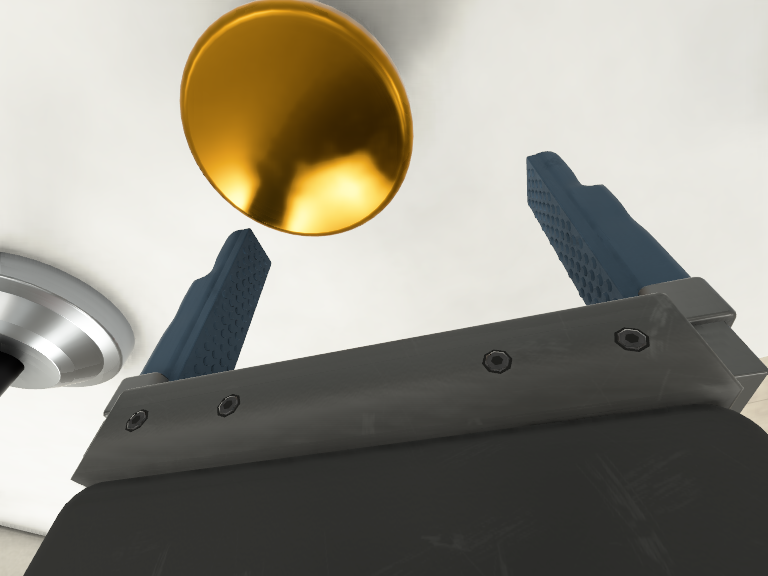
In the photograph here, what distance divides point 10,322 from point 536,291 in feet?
1.312

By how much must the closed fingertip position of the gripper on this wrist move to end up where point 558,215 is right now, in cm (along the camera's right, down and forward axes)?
(5.2, 0.8, -3.9)

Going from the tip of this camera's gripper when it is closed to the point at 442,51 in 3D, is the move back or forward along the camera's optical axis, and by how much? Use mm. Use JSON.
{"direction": "forward", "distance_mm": 39}

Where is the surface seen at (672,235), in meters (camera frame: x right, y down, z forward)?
(0.206, -0.037, 0.266)

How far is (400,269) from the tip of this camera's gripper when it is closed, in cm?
13.9

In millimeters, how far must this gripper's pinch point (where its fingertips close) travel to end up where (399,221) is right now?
110

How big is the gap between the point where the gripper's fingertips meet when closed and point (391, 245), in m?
0.122

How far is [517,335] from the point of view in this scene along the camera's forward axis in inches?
2.55

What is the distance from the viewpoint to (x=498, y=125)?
21.6 centimetres

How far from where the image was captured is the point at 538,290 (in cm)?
30.3

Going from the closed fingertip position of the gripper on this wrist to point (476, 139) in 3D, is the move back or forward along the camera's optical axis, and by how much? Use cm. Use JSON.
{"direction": "forward", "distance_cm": 7.0}

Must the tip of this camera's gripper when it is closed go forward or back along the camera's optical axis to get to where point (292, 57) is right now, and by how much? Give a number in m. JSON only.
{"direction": "back", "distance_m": 0.035}

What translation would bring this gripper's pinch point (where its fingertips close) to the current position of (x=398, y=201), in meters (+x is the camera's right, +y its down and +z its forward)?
(0.009, -0.028, 0.097)

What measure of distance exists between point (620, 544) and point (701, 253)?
1.051 ft

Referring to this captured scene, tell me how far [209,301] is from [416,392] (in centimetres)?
8.9

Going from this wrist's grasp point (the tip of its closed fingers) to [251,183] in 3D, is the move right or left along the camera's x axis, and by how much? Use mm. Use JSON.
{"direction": "left", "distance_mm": 52}

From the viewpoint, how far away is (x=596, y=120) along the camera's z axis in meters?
0.214

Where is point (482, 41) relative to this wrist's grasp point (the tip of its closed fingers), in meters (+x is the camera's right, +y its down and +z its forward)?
(0.049, -0.095, 0.036)

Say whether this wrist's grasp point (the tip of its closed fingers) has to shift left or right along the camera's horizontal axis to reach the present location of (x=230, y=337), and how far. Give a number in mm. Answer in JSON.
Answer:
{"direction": "left", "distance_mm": 52}

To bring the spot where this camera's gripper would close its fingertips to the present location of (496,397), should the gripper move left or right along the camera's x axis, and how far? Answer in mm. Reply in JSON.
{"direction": "right", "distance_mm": 17}
